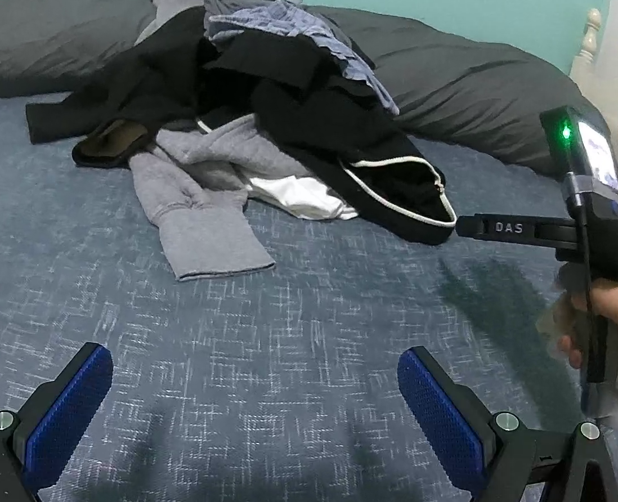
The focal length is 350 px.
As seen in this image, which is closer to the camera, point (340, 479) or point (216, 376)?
point (340, 479)

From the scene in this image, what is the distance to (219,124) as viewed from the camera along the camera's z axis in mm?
326

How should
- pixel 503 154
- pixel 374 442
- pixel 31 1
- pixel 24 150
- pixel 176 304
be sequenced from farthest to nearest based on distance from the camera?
1. pixel 503 154
2. pixel 31 1
3. pixel 24 150
4. pixel 176 304
5. pixel 374 442

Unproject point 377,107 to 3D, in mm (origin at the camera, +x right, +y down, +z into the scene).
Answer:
(83, -161, 370)

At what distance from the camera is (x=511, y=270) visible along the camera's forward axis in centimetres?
35.8

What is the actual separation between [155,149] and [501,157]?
0.64m

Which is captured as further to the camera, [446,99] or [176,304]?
[446,99]

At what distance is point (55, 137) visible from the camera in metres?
0.31

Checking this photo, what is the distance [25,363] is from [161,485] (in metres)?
0.11

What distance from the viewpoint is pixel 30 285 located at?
181 mm

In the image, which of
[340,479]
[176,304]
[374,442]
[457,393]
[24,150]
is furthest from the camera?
[24,150]

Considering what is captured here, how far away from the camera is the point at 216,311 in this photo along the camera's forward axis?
0.22 m

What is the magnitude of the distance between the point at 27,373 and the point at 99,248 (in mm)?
112

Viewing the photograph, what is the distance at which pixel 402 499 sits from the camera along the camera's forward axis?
155 millimetres

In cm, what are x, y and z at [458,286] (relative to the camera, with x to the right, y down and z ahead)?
(14.5, 3.4, 31.2)

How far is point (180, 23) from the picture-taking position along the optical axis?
1.130ft

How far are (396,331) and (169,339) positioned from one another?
16.1 cm

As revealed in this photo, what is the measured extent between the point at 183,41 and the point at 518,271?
0.46m

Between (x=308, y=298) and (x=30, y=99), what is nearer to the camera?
(x=308, y=298)

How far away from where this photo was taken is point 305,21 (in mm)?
356

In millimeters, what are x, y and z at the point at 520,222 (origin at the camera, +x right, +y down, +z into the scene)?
(139, -17, 197)

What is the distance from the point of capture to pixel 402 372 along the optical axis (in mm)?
114

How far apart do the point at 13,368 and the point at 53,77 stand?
0.46 meters
